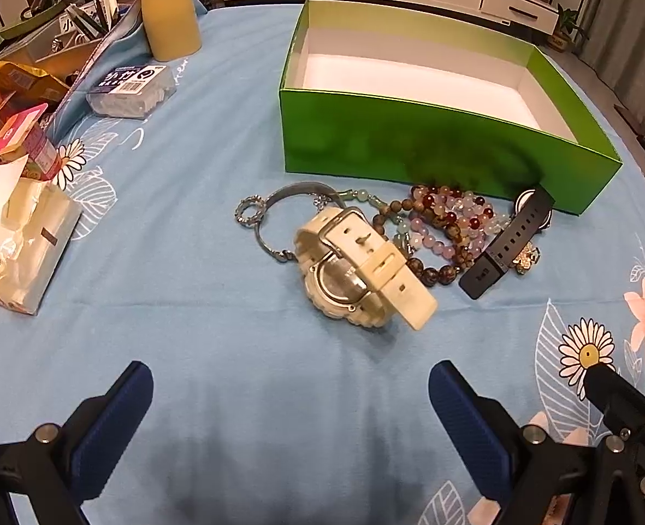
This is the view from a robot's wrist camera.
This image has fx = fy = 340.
| distance from pixel (319, 469) to pixel (198, 89) (cm) | 34.2 |
| est. distance pixel (492, 166) to pixel (238, 414) (cm) | 23.1 |
| larger camera distance pixel (521, 227) or pixel (238, 414) | pixel (521, 227) |
| camera depth of pixel (543, 334) (cm) | 19.0 |
| distance camera to pixel (198, 89) (cm) | 29.4 |
| lens-to-pixel (492, 166) distance (cm) | 21.5 |
| nearer item, pixel (319, 469) vs pixel (330, 167) | pixel (319, 469) |
| direct distance pixel (543, 334)–pixel (330, 167) (cm) | 19.2 |
